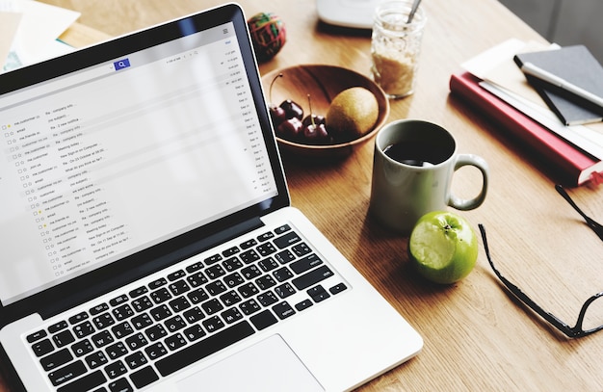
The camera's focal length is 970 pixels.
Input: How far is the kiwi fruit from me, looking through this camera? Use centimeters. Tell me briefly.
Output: About 103.3 centimeters from the camera.
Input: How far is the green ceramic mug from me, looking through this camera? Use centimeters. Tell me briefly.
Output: About 91.8 centimeters from the camera.
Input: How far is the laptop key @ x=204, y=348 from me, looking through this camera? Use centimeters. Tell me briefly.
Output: About 85.5 centimeters from the camera.
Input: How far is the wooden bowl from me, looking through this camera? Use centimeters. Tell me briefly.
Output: About 112.1 centimeters from the camera.
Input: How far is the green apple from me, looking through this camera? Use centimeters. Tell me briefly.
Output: About 89.6 centimeters from the camera.
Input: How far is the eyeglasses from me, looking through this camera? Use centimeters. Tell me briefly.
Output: About 89.5 centimeters from the camera.
